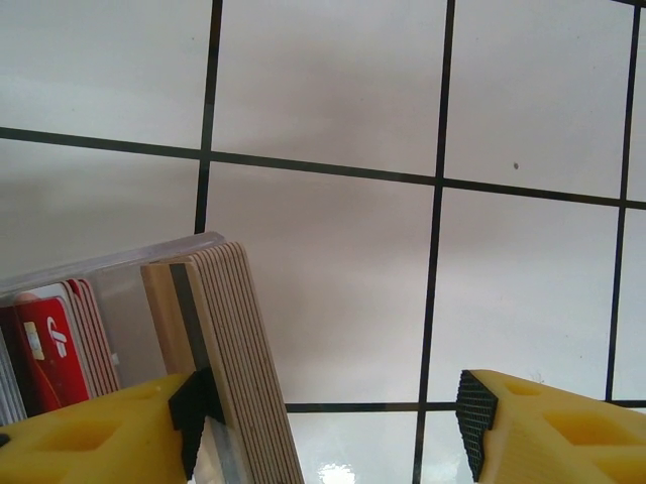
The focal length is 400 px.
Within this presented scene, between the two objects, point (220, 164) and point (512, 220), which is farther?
point (512, 220)

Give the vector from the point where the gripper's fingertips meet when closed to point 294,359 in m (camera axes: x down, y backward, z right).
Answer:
(0.012, -0.072, -0.014)

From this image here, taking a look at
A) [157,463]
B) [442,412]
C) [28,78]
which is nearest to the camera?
[157,463]

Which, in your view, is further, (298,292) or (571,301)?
(571,301)

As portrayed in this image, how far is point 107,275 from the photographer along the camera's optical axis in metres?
0.149

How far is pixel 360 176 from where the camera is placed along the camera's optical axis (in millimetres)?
169

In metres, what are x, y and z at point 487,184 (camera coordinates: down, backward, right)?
(-0.028, -0.182, 0.075)

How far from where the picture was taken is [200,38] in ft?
0.509

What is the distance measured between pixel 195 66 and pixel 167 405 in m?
0.130

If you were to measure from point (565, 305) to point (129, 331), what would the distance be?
0.641ft

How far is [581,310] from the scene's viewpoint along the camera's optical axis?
19.3 centimetres

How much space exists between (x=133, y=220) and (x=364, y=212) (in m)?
0.092

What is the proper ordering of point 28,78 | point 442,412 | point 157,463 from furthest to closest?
point 442,412, point 28,78, point 157,463

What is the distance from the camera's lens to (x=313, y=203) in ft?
0.543

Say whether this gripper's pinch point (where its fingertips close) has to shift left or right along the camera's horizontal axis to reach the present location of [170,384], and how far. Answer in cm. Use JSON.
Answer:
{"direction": "left", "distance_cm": 3.4}

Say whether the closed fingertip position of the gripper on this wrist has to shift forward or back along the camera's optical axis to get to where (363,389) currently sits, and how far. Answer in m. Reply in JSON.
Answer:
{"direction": "forward", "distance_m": 0.078}

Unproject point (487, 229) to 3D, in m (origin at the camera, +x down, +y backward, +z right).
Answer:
(-0.008, -0.182, 0.075)

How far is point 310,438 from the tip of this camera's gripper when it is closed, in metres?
0.087

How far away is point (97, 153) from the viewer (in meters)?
0.148

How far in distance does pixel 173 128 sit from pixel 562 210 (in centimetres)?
17.9

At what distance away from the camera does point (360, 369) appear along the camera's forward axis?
0.560ft

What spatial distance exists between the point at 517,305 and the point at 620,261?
0.062 meters

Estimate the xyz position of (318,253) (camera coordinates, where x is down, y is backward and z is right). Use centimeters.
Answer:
(0.3, -16.6, -0.2)

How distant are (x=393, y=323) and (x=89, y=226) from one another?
12.7cm

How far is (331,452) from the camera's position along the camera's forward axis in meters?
0.169

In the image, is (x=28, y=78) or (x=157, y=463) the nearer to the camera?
(x=157, y=463)

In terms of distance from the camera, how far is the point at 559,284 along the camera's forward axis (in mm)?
190
